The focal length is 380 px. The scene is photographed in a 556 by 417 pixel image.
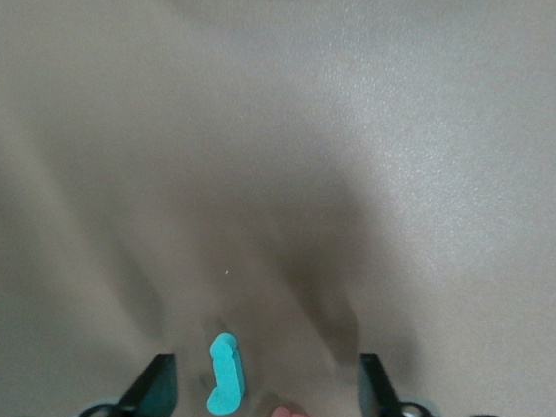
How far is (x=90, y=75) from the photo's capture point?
6.15 inches

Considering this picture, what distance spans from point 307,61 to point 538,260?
0.117 meters

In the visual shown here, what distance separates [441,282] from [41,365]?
180 mm

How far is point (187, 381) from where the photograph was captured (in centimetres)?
16.7

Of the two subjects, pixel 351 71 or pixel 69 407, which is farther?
pixel 69 407

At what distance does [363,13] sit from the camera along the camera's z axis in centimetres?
14.1

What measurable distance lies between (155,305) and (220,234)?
0.043 m

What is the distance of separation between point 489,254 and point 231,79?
0.397ft

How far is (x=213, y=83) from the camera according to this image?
5.93 inches

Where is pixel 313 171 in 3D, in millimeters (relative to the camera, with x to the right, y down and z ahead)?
(14, -14, 150)

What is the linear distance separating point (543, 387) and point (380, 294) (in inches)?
3.03

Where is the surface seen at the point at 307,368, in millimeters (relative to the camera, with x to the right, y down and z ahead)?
(13, 68, 159)

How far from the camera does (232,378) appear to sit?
15.6 cm

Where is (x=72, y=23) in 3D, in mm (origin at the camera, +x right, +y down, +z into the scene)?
(-80, -73, 155)

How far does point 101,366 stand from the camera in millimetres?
171

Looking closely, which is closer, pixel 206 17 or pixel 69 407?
pixel 206 17

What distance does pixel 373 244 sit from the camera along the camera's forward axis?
0.493ft

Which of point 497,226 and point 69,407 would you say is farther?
point 69,407

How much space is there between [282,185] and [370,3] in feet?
0.243

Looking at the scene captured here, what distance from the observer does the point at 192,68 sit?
5.94 inches

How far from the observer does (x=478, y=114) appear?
5.52 inches
